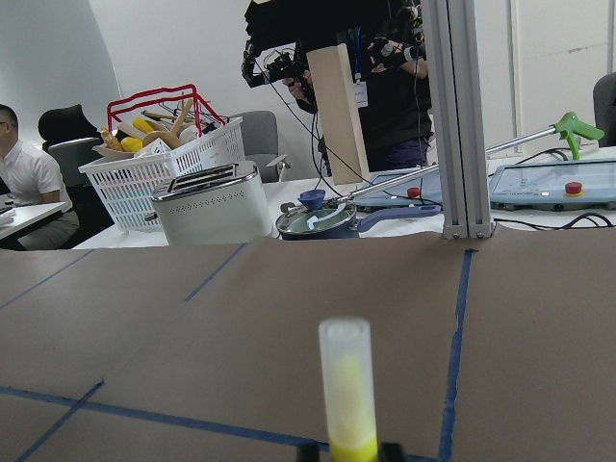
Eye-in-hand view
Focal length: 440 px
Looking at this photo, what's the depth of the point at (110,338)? ~63.3 cm
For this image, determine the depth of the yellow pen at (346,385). ~18.0 cm
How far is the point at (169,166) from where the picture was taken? ~122.8 cm
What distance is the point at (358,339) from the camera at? ~18.3 cm
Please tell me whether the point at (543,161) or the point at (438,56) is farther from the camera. the point at (543,161)
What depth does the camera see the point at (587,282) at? ~50.7 cm
